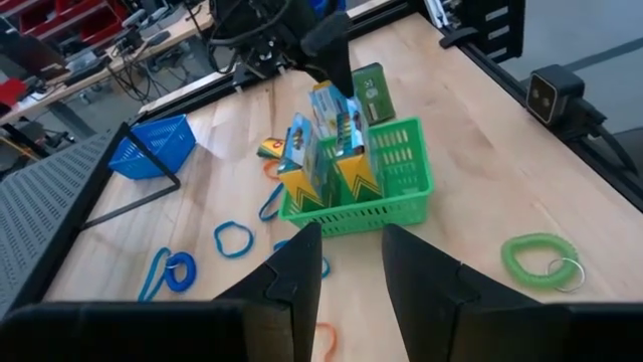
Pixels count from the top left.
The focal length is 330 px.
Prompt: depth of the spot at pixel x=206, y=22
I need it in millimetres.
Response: 1668

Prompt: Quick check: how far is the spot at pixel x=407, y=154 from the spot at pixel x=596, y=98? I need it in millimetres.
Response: 1472

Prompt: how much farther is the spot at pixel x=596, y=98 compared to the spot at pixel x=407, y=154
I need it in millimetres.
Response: 980

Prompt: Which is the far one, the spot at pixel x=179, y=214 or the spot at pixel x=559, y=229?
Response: spot at pixel x=179, y=214

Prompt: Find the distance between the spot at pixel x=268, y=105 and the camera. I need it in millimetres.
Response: 635

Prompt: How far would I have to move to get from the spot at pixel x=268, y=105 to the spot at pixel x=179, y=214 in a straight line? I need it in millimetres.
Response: 268

